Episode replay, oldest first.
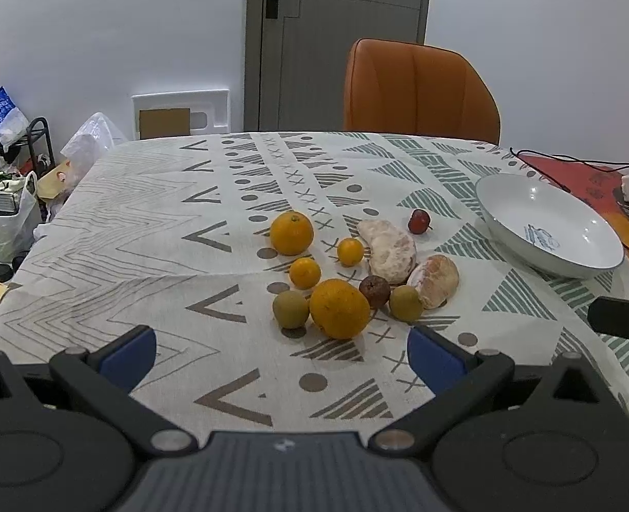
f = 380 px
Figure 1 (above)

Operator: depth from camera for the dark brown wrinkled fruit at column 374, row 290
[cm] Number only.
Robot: 28.4
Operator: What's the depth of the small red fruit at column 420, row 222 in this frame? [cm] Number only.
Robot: 37.9
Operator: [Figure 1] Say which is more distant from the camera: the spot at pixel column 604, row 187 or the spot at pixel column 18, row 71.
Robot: spot at pixel column 18, row 71
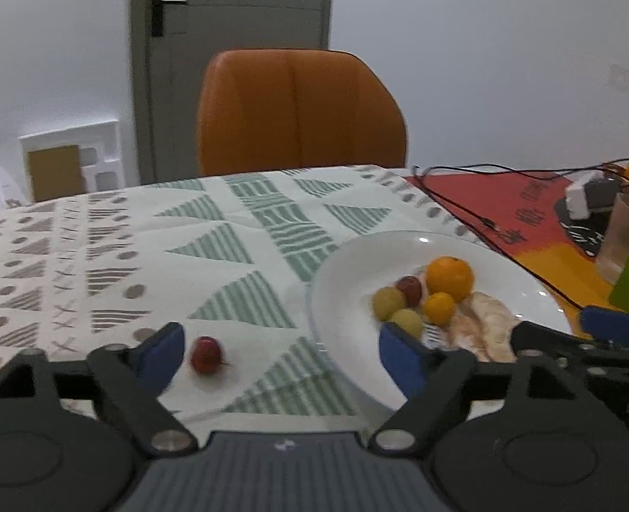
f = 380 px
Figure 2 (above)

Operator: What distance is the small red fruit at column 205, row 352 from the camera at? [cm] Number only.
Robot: 22.9
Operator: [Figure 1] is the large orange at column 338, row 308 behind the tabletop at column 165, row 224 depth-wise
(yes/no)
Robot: No
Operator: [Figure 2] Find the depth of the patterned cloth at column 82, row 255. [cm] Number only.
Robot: 31.5
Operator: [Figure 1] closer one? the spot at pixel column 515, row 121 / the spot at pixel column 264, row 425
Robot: spot at pixel column 264, row 425
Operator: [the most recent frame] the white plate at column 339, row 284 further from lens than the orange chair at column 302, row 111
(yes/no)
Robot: No
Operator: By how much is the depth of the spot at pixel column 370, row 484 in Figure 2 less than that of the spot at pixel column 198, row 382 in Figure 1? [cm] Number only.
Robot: 16.8
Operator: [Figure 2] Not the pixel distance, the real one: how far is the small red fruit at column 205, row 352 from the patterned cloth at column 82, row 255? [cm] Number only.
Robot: 18.5
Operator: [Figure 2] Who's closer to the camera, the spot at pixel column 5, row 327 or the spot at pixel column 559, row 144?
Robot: spot at pixel column 5, row 327
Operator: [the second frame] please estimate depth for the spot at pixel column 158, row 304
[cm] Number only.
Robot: 27.8
